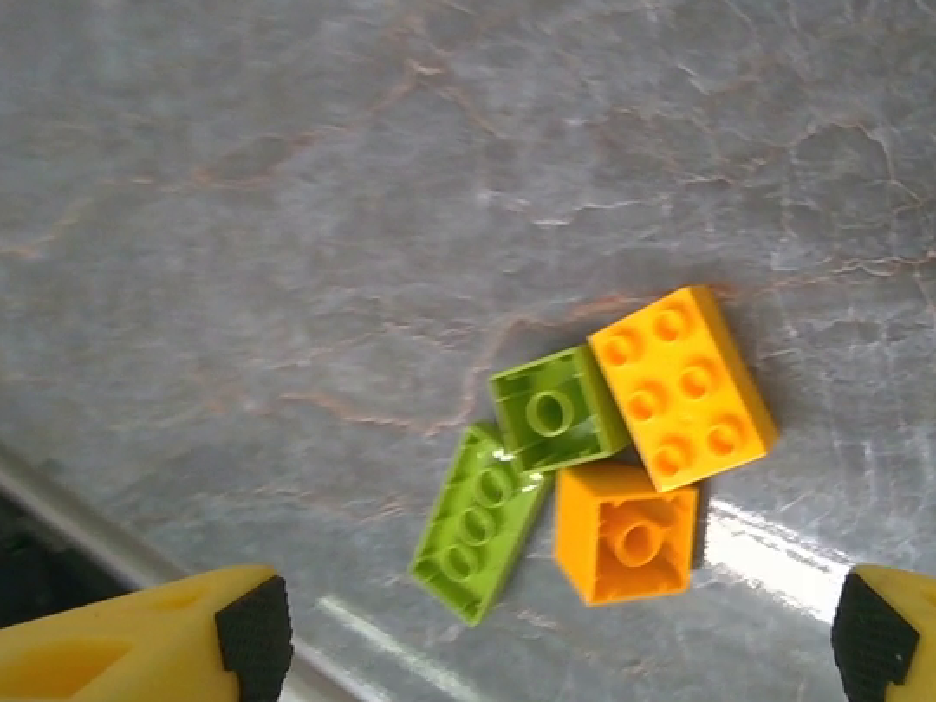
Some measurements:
1. Which way would a fan aimed from the green lego at column 487, row 507 at the orange brick at column 695, row 415 push the air, right or left as seen by the camera?
right
2. From the camera's view, can you rule out the green lego at column 487, row 507 being to the left of the orange brick at column 695, row 415?
no
